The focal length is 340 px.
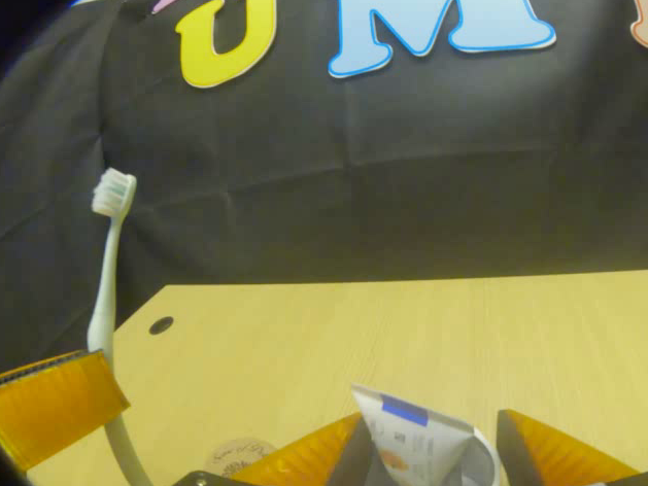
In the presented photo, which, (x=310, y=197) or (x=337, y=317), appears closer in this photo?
(x=337, y=317)

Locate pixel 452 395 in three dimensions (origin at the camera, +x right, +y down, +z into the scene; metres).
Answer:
(0.107, 0.156, 0.250)

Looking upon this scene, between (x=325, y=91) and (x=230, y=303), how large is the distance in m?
0.42

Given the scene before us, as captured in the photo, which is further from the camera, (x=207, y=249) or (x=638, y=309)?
(x=207, y=249)

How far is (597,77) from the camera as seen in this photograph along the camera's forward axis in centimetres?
29.6

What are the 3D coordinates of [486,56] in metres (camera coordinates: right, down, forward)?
(0.202, -0.321, 0.371)

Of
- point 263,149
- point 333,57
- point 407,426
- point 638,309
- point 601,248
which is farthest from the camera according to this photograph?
point 263,149

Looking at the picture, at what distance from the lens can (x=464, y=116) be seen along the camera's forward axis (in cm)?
42.3

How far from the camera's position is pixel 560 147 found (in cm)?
36.6

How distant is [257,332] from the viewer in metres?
0.44

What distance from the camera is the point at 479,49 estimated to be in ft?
1.22

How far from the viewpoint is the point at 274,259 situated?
2.226 ft

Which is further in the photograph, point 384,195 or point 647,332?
point 384,195

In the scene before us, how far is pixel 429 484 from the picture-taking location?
100 mm

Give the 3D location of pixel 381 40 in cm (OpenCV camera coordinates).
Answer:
(5.6, -37.4, 44.1)

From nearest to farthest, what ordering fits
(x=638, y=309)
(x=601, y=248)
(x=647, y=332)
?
(x=647, y=332), (x=638, y=309), (x=601, y=248)

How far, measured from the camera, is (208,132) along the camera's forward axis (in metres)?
0.63

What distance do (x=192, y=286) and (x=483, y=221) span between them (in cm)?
57.7

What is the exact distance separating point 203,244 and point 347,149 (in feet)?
1.41

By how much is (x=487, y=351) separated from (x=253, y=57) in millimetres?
686

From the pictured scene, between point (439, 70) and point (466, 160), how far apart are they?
0.17 m

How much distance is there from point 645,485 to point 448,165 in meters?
0.49

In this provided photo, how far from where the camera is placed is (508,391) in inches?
9.07
